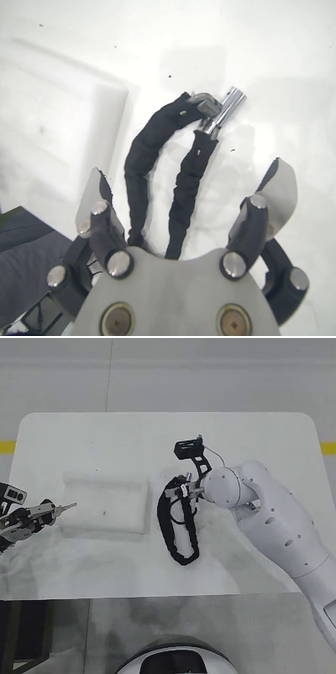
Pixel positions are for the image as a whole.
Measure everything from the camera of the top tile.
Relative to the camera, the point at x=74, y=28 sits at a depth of 0.176 metres.
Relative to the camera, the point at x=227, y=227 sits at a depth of 0.190 metres.
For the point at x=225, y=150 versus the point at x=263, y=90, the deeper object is the point at x=225, y=150.
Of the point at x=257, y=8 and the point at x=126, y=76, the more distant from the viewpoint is the point at x=126, y=76.
